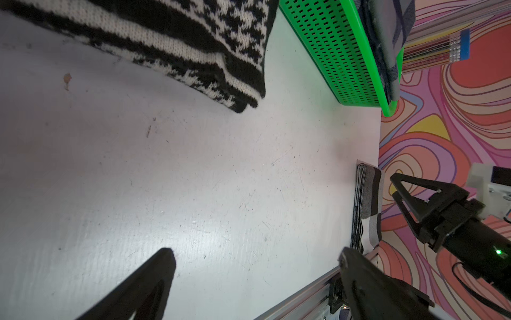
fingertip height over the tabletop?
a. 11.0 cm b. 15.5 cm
a.
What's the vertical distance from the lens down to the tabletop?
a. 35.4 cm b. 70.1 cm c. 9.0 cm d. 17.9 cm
d.
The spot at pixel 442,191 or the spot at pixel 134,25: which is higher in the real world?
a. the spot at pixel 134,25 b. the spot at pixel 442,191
b.
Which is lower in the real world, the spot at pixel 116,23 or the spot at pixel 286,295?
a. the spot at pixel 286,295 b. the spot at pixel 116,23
a.
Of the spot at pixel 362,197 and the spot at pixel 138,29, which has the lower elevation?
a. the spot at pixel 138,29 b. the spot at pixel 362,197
b.
